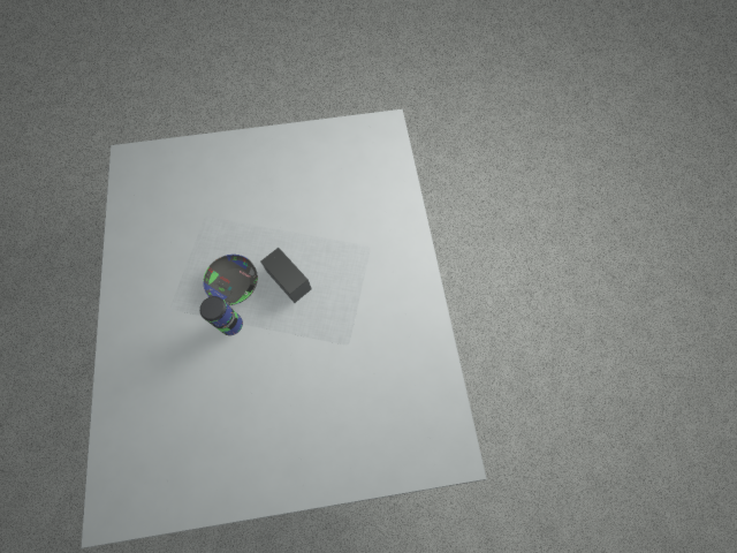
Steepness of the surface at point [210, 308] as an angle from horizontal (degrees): 0
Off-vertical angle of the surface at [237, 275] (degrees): 89
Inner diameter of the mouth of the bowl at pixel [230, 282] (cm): 12
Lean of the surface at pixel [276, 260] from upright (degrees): 90
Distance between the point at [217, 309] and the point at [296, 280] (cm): 18
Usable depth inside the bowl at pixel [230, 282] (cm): 3
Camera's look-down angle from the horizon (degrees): 69
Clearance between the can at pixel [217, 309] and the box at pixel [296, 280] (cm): 11
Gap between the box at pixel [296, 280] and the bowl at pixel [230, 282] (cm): 2
